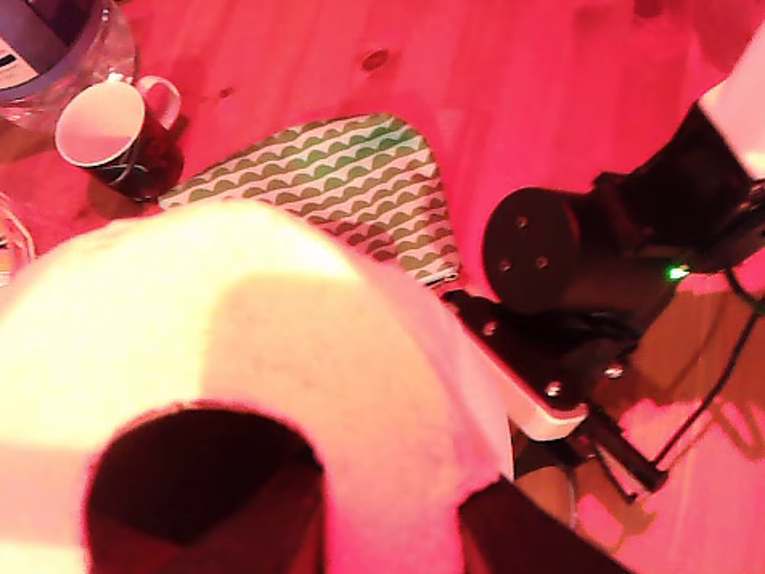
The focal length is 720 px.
Which side of the image is free of the cup, left or right?
Right.
If the camera turned toward the cup and badly overshot, from which edge of the view would the cup leave, right or left?
Right.
